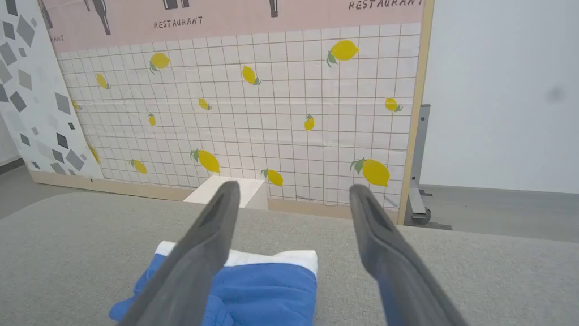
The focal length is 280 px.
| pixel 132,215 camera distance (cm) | 44.7 |
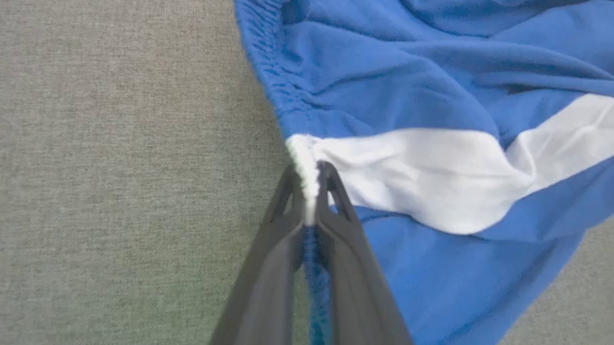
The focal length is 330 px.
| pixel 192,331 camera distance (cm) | 12.0 |
